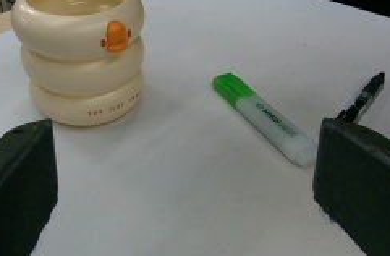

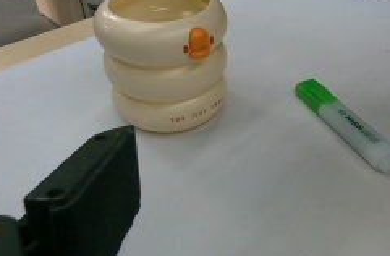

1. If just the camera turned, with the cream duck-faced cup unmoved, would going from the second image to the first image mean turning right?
Yes
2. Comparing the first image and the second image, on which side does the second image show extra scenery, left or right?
Left
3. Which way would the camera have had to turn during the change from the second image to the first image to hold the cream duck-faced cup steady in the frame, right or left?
Left
